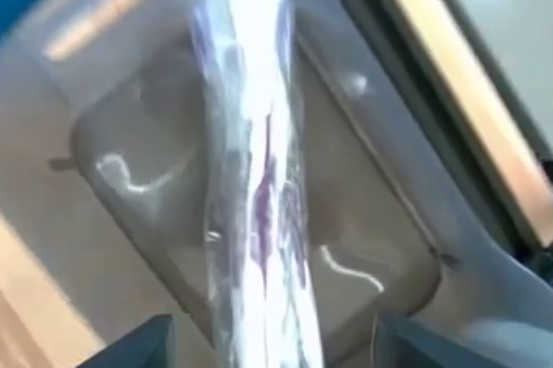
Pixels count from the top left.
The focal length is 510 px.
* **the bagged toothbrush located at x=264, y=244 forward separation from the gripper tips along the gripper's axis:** 8.8 centimeters
